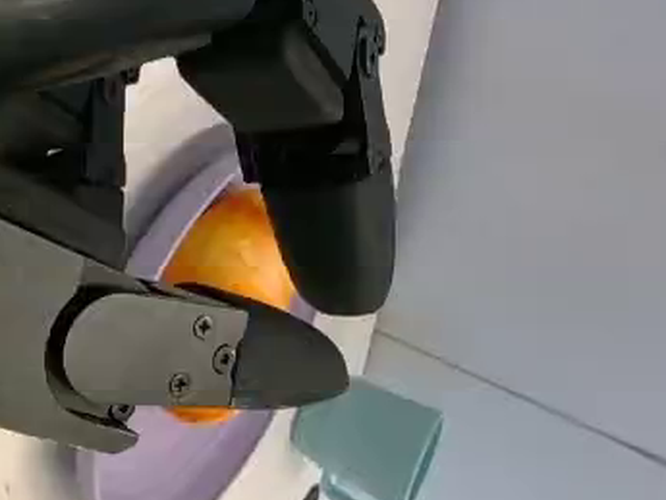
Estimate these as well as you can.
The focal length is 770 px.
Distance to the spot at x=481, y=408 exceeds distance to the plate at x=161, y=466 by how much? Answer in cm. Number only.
31.0

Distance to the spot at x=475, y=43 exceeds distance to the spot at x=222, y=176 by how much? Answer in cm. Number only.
28.5

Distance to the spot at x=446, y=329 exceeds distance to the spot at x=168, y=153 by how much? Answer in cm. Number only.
38.2

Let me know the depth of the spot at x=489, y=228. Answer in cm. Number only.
63.0

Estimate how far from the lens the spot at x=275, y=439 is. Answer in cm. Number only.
56.1

